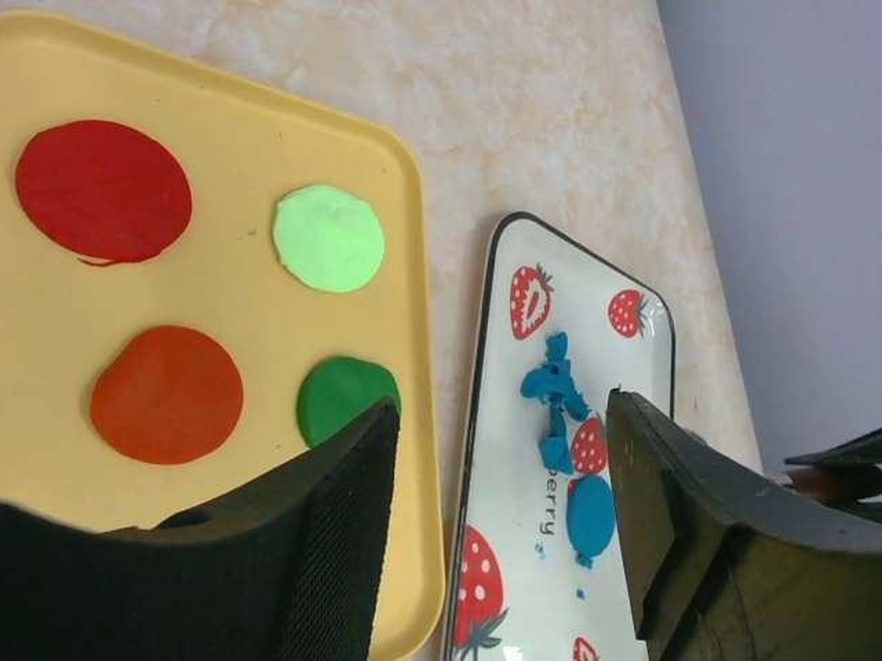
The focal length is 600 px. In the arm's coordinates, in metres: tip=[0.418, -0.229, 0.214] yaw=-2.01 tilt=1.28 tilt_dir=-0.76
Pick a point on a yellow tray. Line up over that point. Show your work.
Yellow tray: pixel (44, 313)
Spot straight below the gripper: (217, 447)
Gap right in the picture ≈ -0.074 m
Gap up in the picture ≈ 0.047 m
Picture right, in the arm's axes = (cos(yaw), sin(yaw)) = (cos(-2.01), sin(-2.01)) = (-0.425, -0.905)
Picture up, in the arm's axes = (-sin(yaw), cos(yaw)) = (0.905, -0.425)
Move = gap right × picture right + gap up × picture up = -0.074 × (-0.425, -0.905) + 0.047 × (0.905, -0.425) = (0.074, 0.047) m
Target = tip + move = (0.418, -0.229) + (0.074, 0.047) = (0.492, -0.182) m
Distance to move = √(0.074² + 0.047²) = 0.088 m
Already lined up (within 0.02 m)? 0.088 ≥ 0.02, so no
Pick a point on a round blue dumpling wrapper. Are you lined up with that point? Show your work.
Round blue dumpling wrapper: pixel (589, 501)
Spot straight below the gripper: (217, 447)
Gap right in the picture ≈ 0.294 m
Gap up in the picture ≈ -0.024 m
Picture right, in the arm's axes = (cos(yaw), sin(yaw)) = (cos(-2.01), sin(-2.01)) = (-0.425, -0.905)
Picture up, in the arm's axes = (-sin(yaw), cos(yaw)) = (0.905, -0.425)
Move = gap right × picture right + gap up × picture up = 0.294 × (-0.425, -0.905) + (-0.024) × (0.905, -0.425) = (-0.147, -0.256) m
Target = tip + move = (0.418, -0.229) + (-0.147, -0.256) = (0.271, -0.485) m
Distance to move = √((-0.147)² + (-0.256)²) = 0.295 m
Lined up (within 0.02 m)? 0.295 ≥ 0.02, so no
